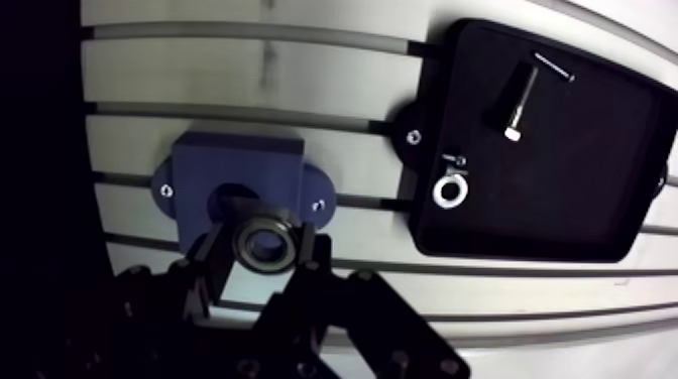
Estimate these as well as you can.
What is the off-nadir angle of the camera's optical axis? 26°
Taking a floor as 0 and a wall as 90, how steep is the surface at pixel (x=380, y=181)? 0°
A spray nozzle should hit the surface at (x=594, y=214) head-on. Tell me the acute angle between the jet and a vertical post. 1°
